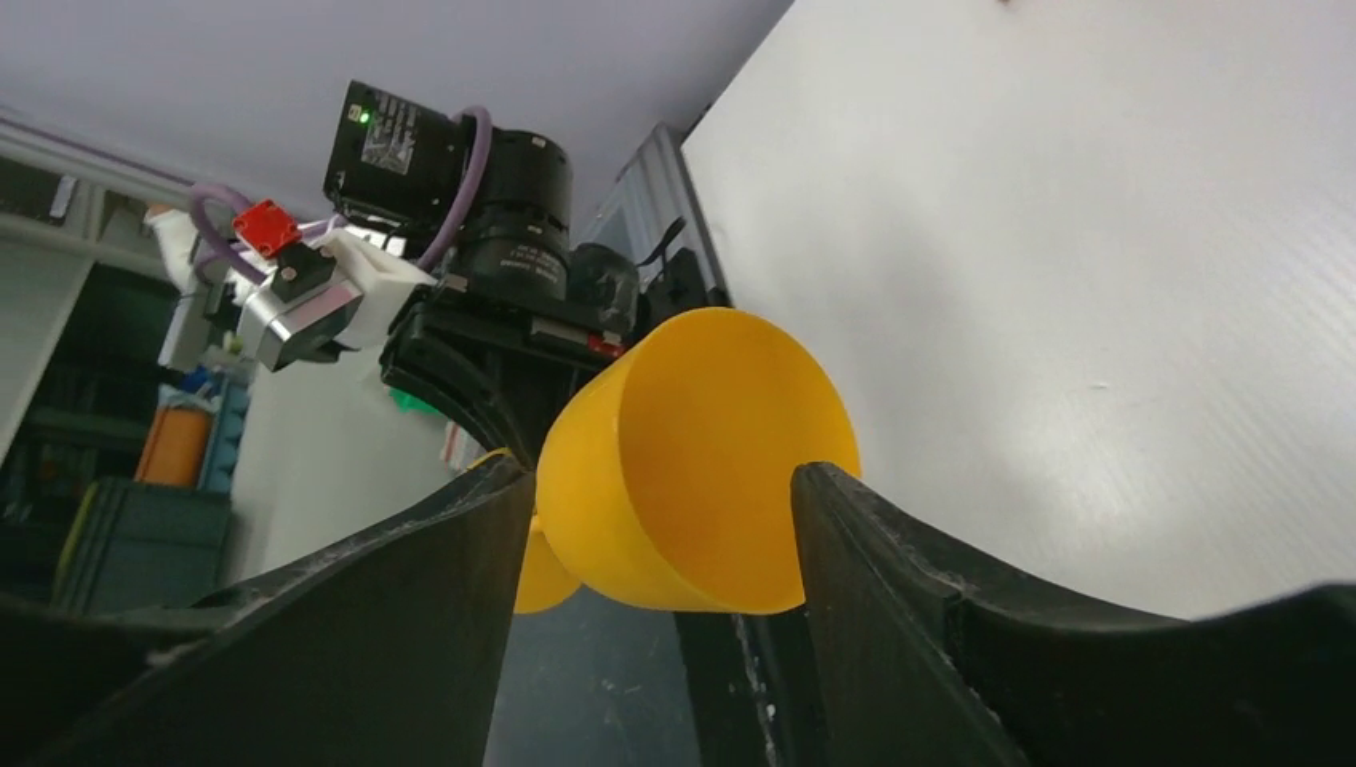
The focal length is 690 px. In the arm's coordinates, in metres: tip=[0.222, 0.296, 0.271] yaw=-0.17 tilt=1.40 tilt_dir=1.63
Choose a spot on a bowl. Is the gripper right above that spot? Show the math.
Bowl: pixel (689, 464)
Where the gripper would land: (1150, 575)
Error right in the picture ≈ -0.022 m
Error up in the picture ≈ 0.011 m
Picture right, in the arm's axes = (cos(yaw), sin(yaw)) = (cos(-0.17), sin(-0.17)) = (0.986, -0.169)
Picture up, in the arm's axes = (-sin(yaw), cos(yaw)) = (0.169, 0.986)
Move = error right × picture right + error up × picture up = -0.022 × (0.986, -0.169) + 0.011 × (0.169, 0.986) = (-0.020, 0.015) m
Target = tip + move = (0.222, 0.296) + (-0.020, 0.015) = (0.202, 0.311) m
Length of the move = √((-0.020)² + 0.015²) = 0.025 m
Lined up (within 0.02 m)? 0.025 ≥ 0.02, so no
